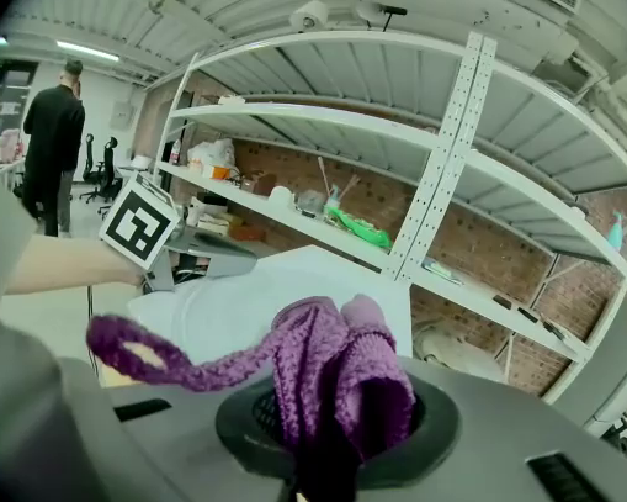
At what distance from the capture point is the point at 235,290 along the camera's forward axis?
237 millimetres

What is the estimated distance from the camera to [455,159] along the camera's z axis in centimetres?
44.0

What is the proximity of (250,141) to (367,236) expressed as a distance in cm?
157.2

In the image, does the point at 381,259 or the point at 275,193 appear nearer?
the point at 381,259

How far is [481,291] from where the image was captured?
1.833 feet

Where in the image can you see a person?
(54, 137)

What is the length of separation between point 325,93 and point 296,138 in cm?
43.3

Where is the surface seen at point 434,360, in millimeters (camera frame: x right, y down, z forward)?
(503, 471, 615)

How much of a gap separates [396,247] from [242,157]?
1.73 metres

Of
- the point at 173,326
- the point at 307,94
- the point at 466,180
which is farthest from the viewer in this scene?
the point at 307,94

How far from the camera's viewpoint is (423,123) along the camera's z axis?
957 millimetres

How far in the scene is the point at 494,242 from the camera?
854 mm

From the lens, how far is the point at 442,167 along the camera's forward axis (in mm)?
458

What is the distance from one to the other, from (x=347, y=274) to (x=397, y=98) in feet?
3.78

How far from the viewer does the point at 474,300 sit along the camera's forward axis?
1.496ft

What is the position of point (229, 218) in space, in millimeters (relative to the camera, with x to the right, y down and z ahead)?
(-721, -275, 1555)

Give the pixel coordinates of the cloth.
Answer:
[338, 378]

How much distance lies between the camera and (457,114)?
16.03 inches

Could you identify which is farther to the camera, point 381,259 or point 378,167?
point 378,167
